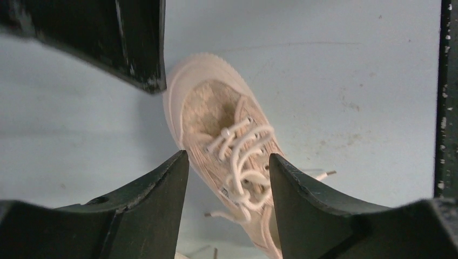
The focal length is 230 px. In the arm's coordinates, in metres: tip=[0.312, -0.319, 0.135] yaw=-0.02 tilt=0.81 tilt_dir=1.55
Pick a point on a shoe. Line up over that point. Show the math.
Shoe: at (220, 127)
Going straight down, the gripper lands at: (227, 143)
Offset right in the picture ≈ -0.008 m
Offset up in the picture ≈ 0.014 m
Picture right, in the arm's axes = (cos(yaw), sin(yaw)) = (cos(-0.02), sin(-0.02)) = (1.000, -0.020)
Picture up, in the arm's axes = (-sin(yaw), cos(yaw)) = (0.020, 1.000)
Move = offset right · picture right + offset up · picture up = -0.008 · (1.000, -0.020) + 0.014 · (0.020, 1.000) = (-0.008, 0.014) m
Target = tip + move = (0.312, -0.319) + (-0.008, 0.014) = (0.304, -0.305) m
Length of the move = √((-0.008)² + 0.014²) = 0.016 m
Lined up before the move (within 0.02 m)? 0.016 < 0.02, so yes
